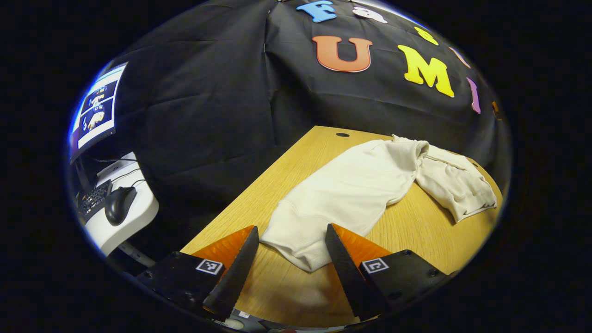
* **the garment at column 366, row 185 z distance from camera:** 217 mm.
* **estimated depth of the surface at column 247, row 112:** 601 mm.
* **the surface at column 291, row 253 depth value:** 117 mm.
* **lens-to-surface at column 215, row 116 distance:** 515 mm.
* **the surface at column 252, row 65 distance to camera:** 520 mm.
